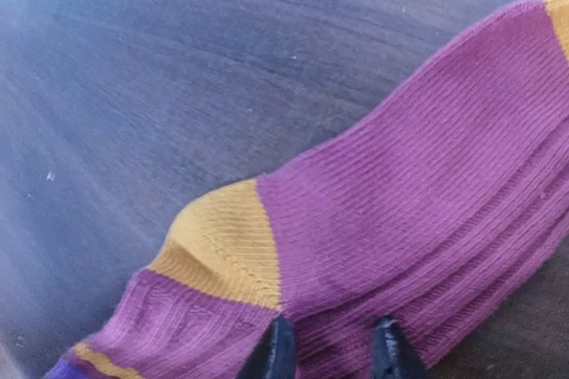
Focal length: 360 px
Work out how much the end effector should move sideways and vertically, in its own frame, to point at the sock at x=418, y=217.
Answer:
2.4 cm to the right, 3.0 cm up.
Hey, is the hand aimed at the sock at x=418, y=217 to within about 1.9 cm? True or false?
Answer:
false
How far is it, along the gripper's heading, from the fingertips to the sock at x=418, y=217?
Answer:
Roughly 1.7 cm.
